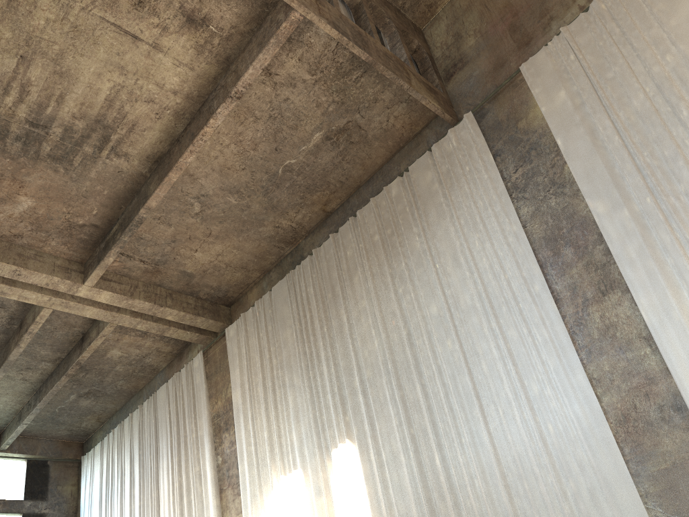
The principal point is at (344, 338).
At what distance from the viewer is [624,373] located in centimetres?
733

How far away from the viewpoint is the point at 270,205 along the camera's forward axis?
1206 cm

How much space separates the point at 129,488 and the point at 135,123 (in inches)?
410

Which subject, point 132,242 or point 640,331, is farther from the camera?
point 132,242

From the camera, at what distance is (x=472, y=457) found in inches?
333

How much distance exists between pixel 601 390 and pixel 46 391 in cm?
1423

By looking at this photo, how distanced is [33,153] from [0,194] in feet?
4.08

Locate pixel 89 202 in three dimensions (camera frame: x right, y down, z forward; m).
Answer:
(-4.79, -2.56, 11.12)

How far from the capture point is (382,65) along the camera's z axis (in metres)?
9.09

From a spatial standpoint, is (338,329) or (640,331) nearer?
(640,331)

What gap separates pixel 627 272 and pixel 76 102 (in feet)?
27.9

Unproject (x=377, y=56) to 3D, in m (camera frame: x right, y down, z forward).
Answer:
(0.52, -4.36, 9.15)

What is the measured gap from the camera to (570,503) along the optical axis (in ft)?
24.0

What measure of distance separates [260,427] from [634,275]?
25.9 feet

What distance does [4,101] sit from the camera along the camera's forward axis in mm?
9093

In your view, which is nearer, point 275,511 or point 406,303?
point 406,303

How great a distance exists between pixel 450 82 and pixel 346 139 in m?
2.15

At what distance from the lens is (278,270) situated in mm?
13624

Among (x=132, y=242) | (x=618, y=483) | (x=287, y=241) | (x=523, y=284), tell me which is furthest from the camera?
(x=287, y=241)

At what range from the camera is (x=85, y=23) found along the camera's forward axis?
831 cm

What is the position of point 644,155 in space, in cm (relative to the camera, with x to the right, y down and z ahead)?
(386, -235, 759)

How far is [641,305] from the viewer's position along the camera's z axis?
23.6ft

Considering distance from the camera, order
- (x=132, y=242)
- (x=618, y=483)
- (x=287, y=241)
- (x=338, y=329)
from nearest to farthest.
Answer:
(x=618, y=483), (x=338, y=329), (x=132, y=242), (x=287, y=241)
